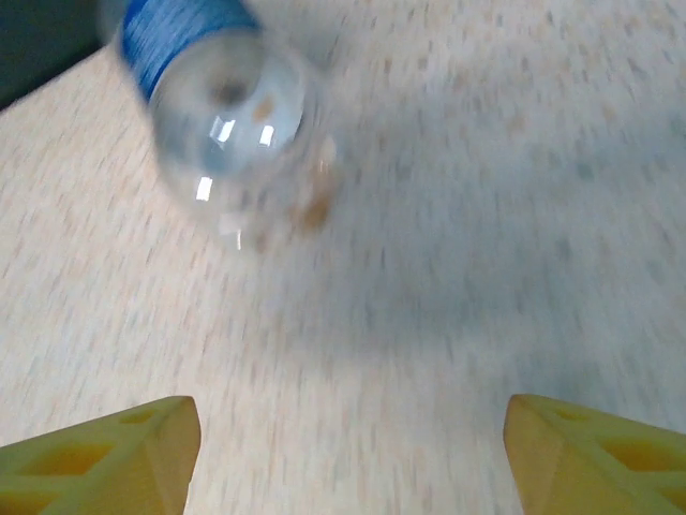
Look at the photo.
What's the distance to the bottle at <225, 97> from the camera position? about 135 mm
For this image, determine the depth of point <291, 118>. about 137 mm
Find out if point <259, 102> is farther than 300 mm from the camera nope
